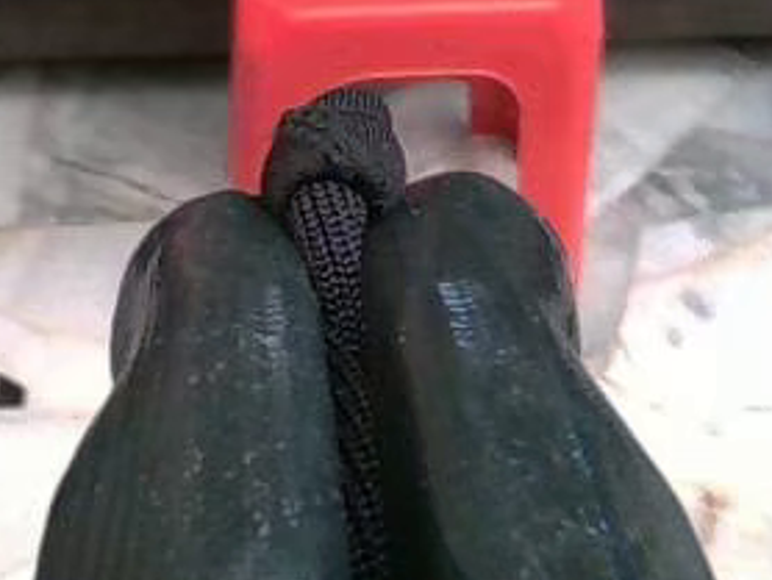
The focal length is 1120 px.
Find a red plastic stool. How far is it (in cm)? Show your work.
Pixel: (520, 34)
Opposite edges: (236, 15), (595, 98)
Size in pixels = √((595 - 236)² + (98 - 15)²) = 368 px
Real size ≈ 28.0 cm
Depth = focal length × real size / size in pixels = 1120 × 28.0 / 368 = 85.2 cm
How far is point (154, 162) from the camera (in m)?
1.204
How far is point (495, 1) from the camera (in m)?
0.793
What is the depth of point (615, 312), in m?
1.069
